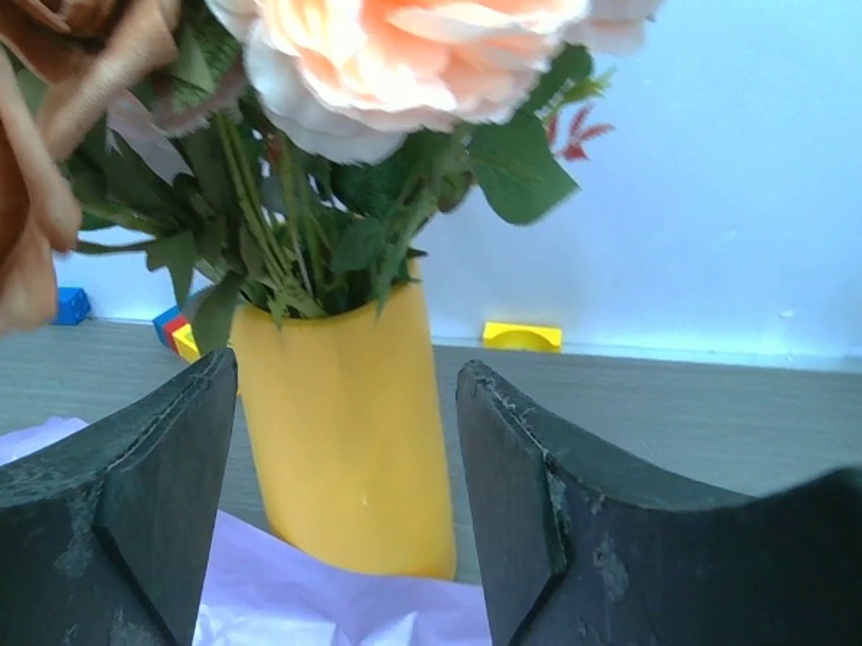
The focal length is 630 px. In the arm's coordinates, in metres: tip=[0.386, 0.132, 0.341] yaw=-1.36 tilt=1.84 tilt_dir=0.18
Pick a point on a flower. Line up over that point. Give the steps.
Flower: at (400, 43)
Spot straight below the gripper: (342, 372)
Error right in the image ~ 0.019 m
Error up in the image ~ 0.004 m
Image right, in the arm's axes = (cos(yaw), sin(yaw)) = (cos(-1.36), sin(-1.36)) = (0.209, -0.978)
Image up, in the arm's axes = (-sin(yaw), cos(yaw)) = (0.978, 0.209)
Move = error right * image right + error up * image up = 0.019 * (0.209, -0.978) + 0.004 * (0.978, 0.209) = (0.008, -0.018) m
Target = tip + move = (0.386, 0.132) + (0.008, -0.018) = (0.394, 0.114) m
Distance to move = sqrt(0.008**2 + (-0.018)**2) = 0.01970 m
Lined up to begin with (within 0.02 m)? 0.01970 < 0.02, so yes
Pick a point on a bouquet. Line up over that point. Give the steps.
Bouquet: at (349, 84)
Spot straight below the gripper: (342, 372)
Error right in the image ~ 0.010 m
Error up in the image ~ -0.006 m, after correcting for the viewing angle (in raw pixels, the point is above the landing spot)
Image right, in the arm's axes = (cos(yaw), sin(yaw)) = (cos(-1.36), sin(-1.36)) = (0.209, -0.978)
Image up, in the arm's axes = (-sin(yaw), cos(yaw)) = (0.978, 0.209)
Move = error right * image right + error up * image up = 0.010 * (0.209, -0.978) + (-0.006) * (0.978, 0.209) = (-0.004, -0.011) m
Target = tip + move = (0.386, 0.132) + (-0.004, -0.011) = (0.382, 0.121) m
Distance to move = sqrt((-0.004)**2 + (-0.011)**2) = 0.012 m
Lined up to begin with (within 0.02 m)? 0.012 < 0.02, so yes
